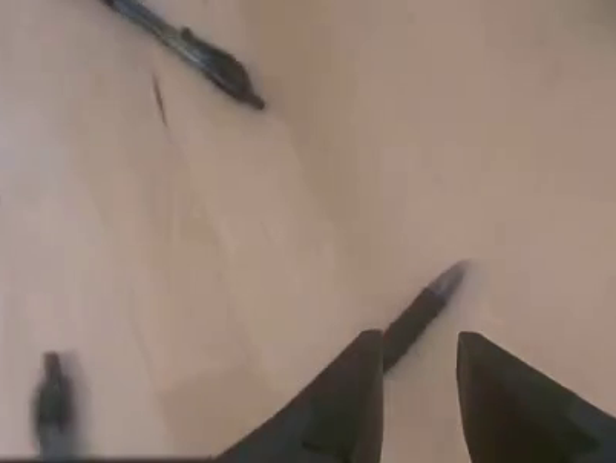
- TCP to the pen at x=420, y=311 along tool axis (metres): 0.083
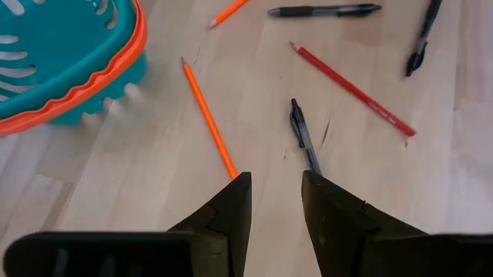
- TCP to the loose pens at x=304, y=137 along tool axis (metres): 0.155
